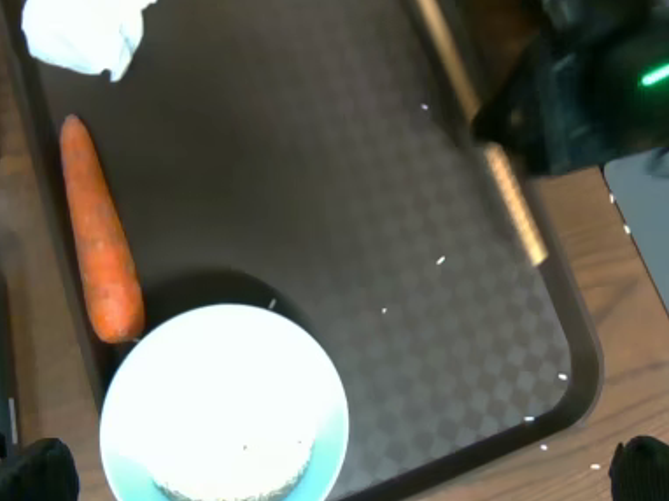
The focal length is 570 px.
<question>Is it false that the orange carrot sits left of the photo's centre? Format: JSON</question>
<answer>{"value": "no"}</answer>
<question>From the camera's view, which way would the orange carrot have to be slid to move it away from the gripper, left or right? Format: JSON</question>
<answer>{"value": "left"}</answer>
